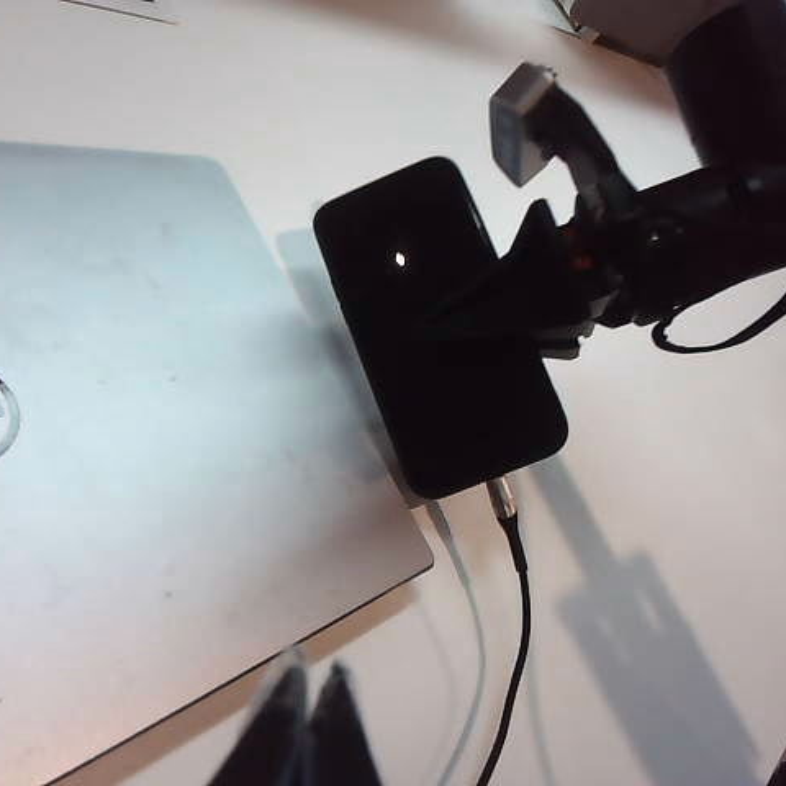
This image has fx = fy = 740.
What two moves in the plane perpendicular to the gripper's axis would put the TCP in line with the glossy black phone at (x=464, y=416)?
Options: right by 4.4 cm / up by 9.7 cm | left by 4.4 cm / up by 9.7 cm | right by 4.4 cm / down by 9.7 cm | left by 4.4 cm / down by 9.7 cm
right by 4.4 cm / down by 9.7 cm
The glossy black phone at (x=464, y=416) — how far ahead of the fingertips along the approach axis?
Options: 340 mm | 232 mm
232 mm
